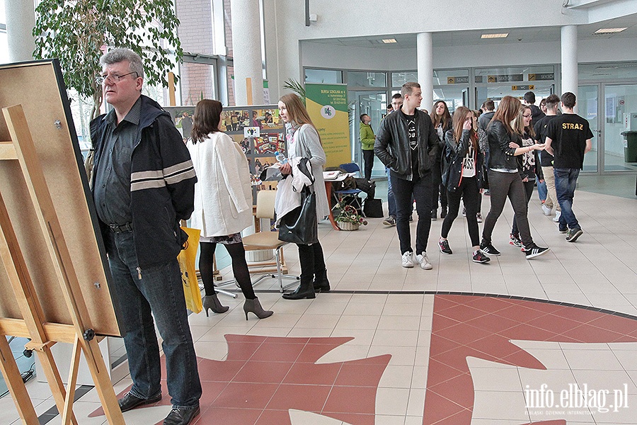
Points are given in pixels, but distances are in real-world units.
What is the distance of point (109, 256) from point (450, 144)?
427 centimetres

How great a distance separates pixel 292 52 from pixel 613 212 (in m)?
6.80

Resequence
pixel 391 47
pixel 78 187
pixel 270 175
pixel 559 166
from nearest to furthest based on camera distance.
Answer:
1. pixel 78 187
2. pixel 270 175
3. pixel 559 166
4. pixel 391 47

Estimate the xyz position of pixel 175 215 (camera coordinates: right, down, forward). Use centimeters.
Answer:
(-69, 2, 296)

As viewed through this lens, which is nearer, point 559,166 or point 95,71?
point 95,71

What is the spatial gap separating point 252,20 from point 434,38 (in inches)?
287

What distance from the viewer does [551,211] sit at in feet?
29.7

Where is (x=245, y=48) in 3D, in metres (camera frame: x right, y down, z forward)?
(-0.86, -1.95, 7.29)

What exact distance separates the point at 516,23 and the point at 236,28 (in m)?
6.89

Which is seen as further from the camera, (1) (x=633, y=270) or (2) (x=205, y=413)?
(1) (x=633, y=270)

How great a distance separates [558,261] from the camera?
611 cm

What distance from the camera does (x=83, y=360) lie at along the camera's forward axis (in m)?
3.50

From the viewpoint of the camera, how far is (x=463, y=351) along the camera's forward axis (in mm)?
3789

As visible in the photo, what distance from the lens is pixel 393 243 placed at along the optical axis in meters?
7.42

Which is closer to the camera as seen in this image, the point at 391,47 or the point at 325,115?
the point at 325,115

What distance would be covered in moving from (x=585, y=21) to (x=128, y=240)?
11655mm

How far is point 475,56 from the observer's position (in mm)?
14797

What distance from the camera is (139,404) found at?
3.23m

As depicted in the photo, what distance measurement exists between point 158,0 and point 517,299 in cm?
354

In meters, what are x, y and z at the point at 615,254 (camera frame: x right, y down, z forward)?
(3.05, 0.43, 6.29)

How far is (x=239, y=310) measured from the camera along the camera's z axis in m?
4.91

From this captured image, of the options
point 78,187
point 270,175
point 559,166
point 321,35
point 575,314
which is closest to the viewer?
point 78,187

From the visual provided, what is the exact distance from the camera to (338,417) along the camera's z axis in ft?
9.86
